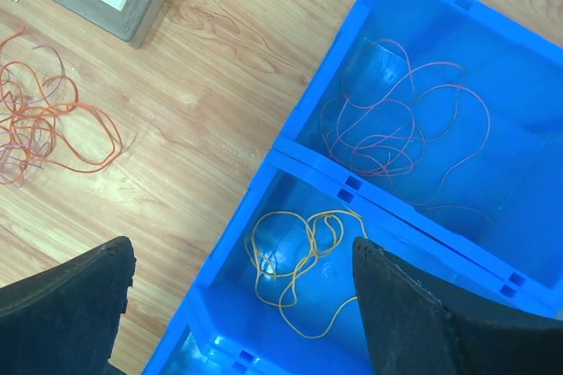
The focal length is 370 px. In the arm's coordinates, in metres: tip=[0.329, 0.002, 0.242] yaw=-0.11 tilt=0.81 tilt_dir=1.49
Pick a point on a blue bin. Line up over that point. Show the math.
Blue bin: at (519, 209)
Where the gripper would land: (254, 209)
Error right in the picture ≈ 0.243 m
Error up in the picture ≈ -0.002 m
Picture right, in the arm's axes = (cos(yaw), sin(yaw)) = (cos(-0.11), sin(-0.11)) = (0.994, -0.110)
Picture up, in the arm's axes = (-sin(yaw), cos(yaw)) = (0.110, 0.994)
Move = error right × picture right + error up × picture up = 0.243 × (0.994, -0.110) + (-0.002) × (0.110, 0.994) = (0.241, -0.029) m
Goal = tip + move = (0.329, 0.002) + (0.241, -0.029) = (0.570, -0.027) m
Length of the move = √(0.241² + (-0.029)²) = 0.243 m
Lined up before moving (within 0.02 m)? 0.243 ≥ 0.02, so no
